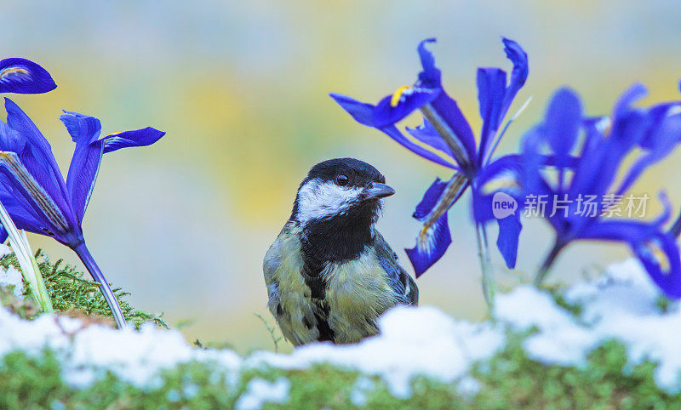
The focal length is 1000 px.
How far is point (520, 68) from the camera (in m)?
0.27
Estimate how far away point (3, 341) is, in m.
0.26
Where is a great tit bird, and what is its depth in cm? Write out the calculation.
Position in the image: (334, 259)
Opposite edges: (323, 340), (348, 158)
Apparent size = √((348 - 323)² + (340 - 158)²) = 184 px
Real size ≈ 6.8 cm
Distance = focal length · real size / apparent size = 1000 · 6.8 / 184 = 37.0 cm
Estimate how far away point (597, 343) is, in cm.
24.1
